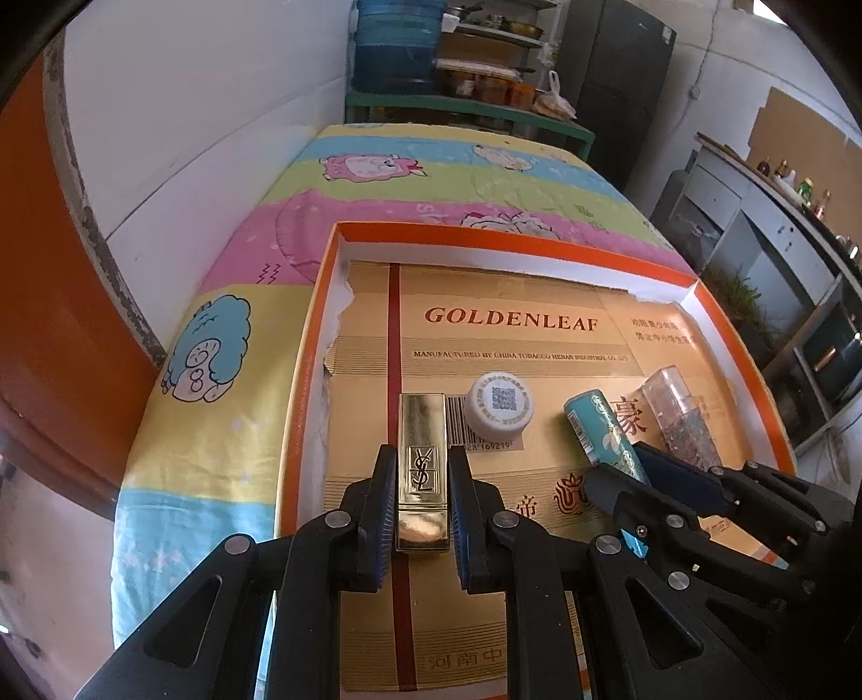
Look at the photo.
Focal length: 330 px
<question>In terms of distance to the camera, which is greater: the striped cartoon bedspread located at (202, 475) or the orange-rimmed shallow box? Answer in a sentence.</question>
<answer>I think the orange-rimmed shallow box.</answer>
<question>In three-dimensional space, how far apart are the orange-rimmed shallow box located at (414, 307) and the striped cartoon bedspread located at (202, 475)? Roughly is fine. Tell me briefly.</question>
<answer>Around 14 cm, point to point.</answer>
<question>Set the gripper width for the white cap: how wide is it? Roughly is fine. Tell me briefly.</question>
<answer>Looks like 3 cm.</answer>
